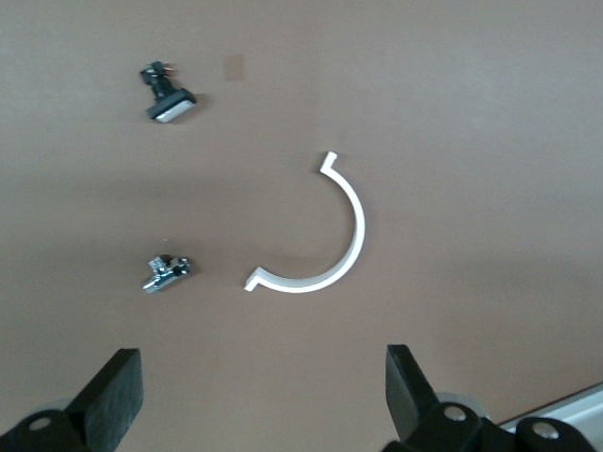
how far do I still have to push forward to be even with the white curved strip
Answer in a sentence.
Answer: Moving straight along its axis, the tool tip reaches the level of the white curved strip after 33.7 cm.
